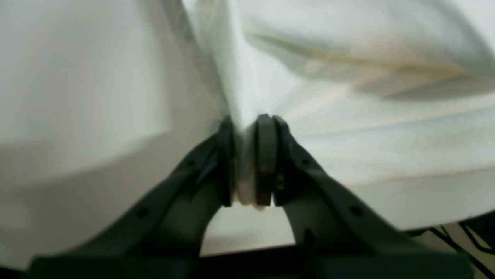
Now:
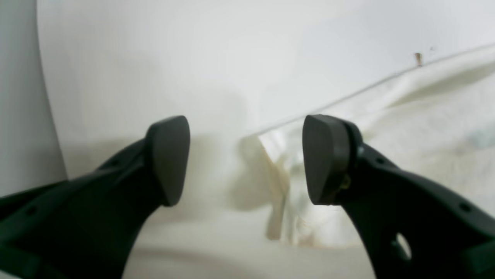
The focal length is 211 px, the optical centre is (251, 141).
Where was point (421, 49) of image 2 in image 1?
out of view
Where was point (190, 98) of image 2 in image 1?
out of view
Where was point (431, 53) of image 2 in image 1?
out of view
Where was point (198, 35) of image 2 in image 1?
out of view
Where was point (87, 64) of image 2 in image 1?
out of view
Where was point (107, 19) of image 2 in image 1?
out of view
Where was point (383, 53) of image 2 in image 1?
out of view
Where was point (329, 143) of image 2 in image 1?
on the gripper
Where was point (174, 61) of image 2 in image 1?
out of view
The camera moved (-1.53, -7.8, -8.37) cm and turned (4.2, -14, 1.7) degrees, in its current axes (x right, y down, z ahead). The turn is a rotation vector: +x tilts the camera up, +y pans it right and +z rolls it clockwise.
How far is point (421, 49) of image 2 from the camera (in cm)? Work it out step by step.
Match in image 1: out of view, so can't triangulate
Estimated depth ≈ 17.1 cm
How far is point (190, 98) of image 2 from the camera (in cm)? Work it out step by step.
Match in image 1: out of view, so can't triangulate
Estimated depth ≈ 25.1 cm
